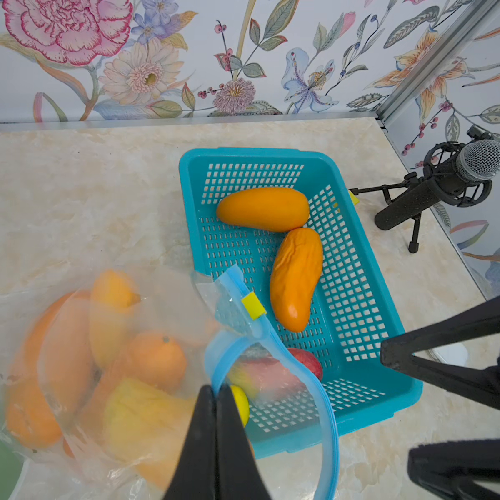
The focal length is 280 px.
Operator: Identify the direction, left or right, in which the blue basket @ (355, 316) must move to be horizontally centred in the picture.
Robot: Left
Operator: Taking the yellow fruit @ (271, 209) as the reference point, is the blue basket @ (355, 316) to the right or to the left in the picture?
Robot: Right
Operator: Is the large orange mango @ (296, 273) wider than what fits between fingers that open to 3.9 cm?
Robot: Yes
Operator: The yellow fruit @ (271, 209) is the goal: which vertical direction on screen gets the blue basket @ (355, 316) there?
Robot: Up
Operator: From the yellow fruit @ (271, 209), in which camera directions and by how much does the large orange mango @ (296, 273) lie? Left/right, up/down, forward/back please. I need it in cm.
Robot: Right 3.2 cm / down 8.9 cm / back 1.9 cm
